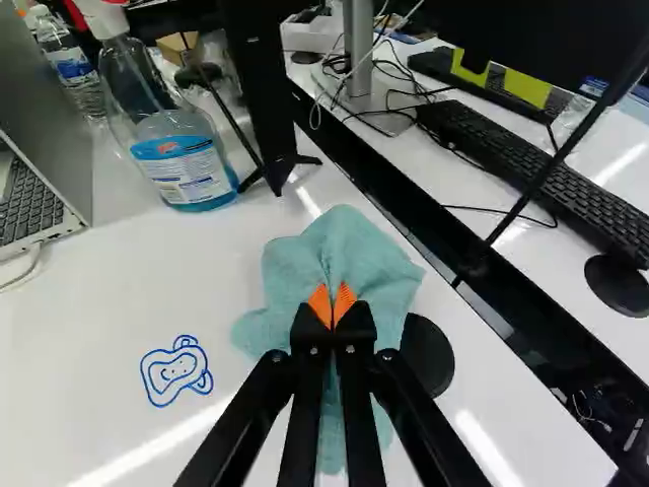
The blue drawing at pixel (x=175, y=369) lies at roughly 25 centimetres from the camera.
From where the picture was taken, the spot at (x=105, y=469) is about 21 centimetres away.
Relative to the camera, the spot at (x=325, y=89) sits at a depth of 56 centimetres.
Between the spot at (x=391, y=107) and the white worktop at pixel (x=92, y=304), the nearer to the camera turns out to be the white worktop at pixel (x=92, y=304).
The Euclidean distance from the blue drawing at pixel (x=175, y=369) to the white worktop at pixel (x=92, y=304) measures 15 centimetres.
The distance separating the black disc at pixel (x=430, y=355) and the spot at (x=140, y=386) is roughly 30 centimetres.
